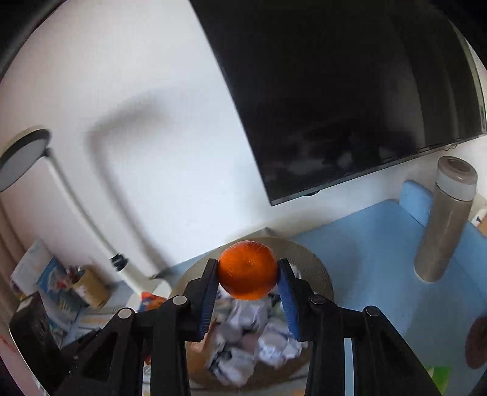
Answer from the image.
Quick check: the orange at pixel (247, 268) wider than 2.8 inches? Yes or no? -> no
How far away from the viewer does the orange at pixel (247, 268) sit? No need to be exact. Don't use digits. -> four inches
